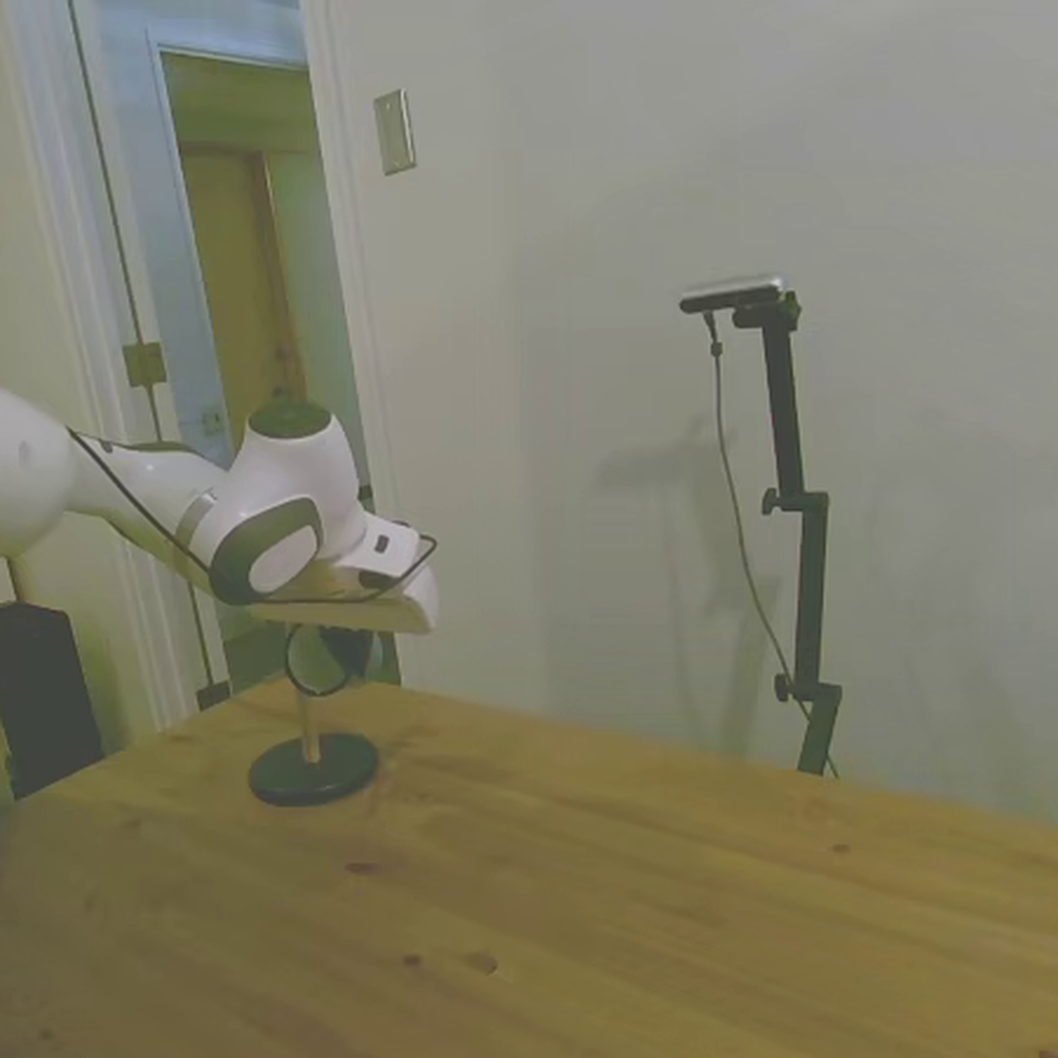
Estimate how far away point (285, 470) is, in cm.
74.0
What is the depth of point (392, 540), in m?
0.86
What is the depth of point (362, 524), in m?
0.84
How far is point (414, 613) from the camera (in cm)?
88.5
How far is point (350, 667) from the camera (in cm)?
99.4
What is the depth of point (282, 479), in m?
0.74
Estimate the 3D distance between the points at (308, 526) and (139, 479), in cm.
14.8
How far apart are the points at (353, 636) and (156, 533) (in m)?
0.26
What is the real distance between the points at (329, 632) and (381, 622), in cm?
7.1
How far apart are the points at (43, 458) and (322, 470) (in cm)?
25.1
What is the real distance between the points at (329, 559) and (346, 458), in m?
0.10
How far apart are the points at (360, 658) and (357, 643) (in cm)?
2.4
